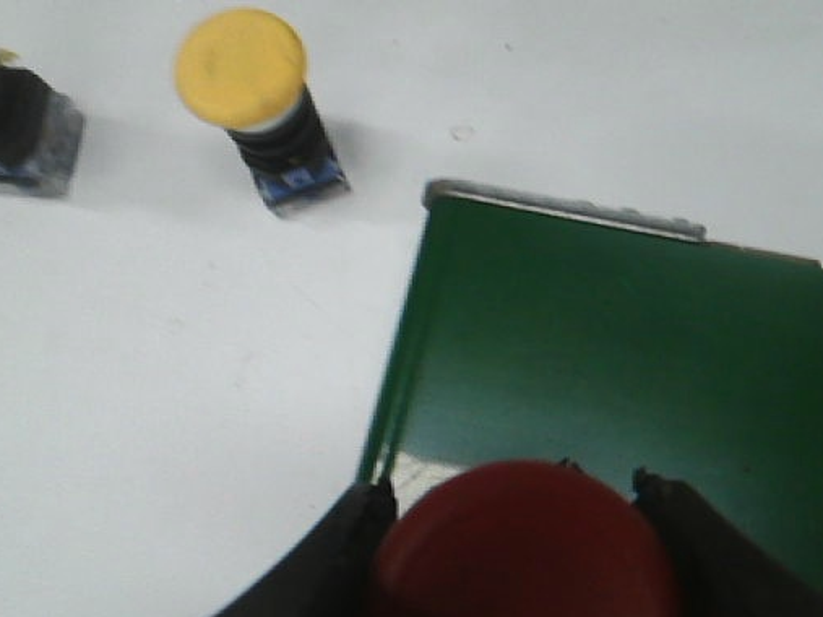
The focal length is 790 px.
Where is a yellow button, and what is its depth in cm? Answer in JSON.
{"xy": [241, 69], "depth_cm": 22.9}
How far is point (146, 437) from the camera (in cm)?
27.9
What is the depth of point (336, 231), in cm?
29.5
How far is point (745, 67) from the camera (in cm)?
30.8
